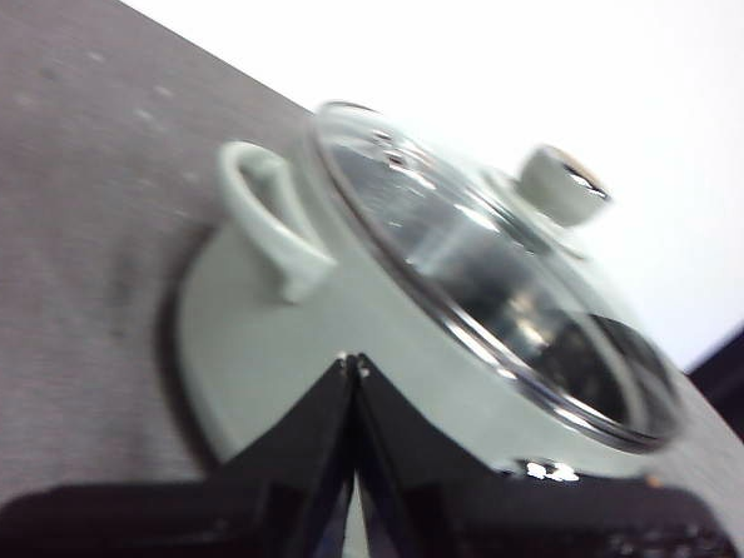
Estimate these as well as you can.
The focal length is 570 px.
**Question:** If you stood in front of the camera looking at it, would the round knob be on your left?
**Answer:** yes

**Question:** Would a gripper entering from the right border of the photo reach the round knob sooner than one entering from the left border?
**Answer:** yes

